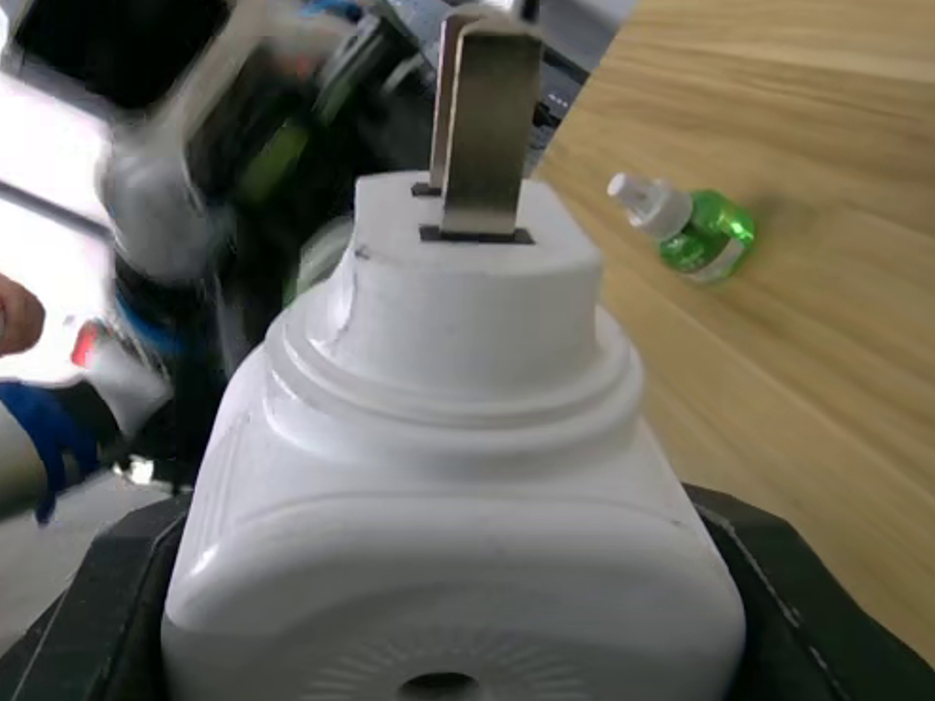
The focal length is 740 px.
> Always grabbing the rightmost remaining item in view, which of the heater at pixel (453, 603) or the bottle at pixel (684, 228) gets picked second?
the heater
> If this image were mirrored left-to-right, would the bottle at pixel (684, 228) then be to the right or left of the heater at pixel (453, 603)?
left
> If the bottle at pixel (684, 228) gets picked up only if it is not closer to the camera than the heater at pixel (453, 603), does the bottle at pixel (684, 228) get picked up?
yes
